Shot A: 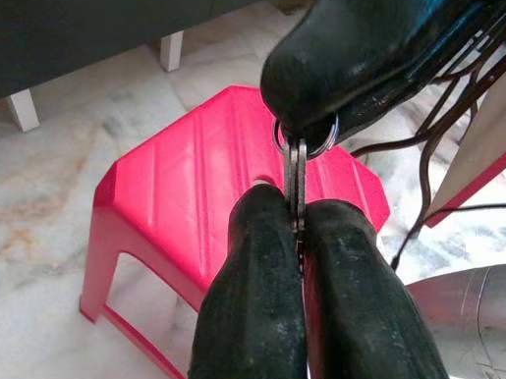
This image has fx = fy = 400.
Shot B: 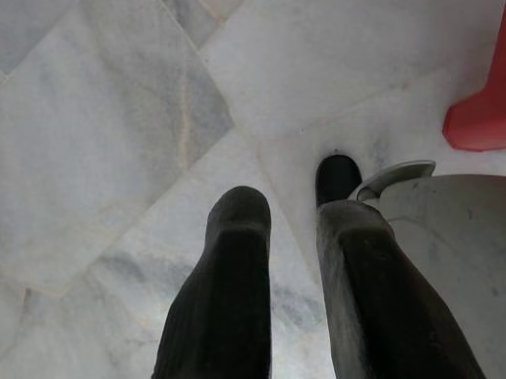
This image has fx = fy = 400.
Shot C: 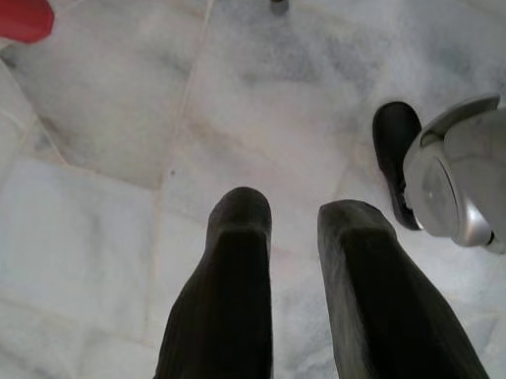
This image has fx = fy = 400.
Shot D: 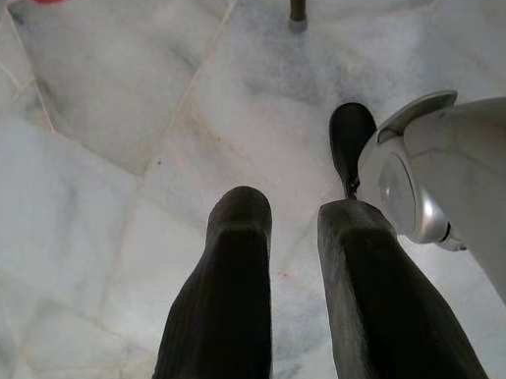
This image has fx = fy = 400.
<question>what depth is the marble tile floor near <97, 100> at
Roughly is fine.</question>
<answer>65cm</answer>
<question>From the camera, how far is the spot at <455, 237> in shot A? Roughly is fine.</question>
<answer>106cm</answer>
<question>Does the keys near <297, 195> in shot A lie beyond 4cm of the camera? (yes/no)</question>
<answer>Yes</answer>
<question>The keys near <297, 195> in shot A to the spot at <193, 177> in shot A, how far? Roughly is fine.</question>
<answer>35cm</answer>
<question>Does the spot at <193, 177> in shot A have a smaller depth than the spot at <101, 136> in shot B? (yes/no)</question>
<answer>Yes</answer>
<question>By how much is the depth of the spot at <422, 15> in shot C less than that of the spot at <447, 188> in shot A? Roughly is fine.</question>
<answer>19cm</answer>
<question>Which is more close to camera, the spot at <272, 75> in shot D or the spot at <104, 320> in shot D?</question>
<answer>The spot at <272, 75> in shot D</answer>
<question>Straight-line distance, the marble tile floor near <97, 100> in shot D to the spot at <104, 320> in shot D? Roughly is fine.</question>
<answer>39cm</answer>
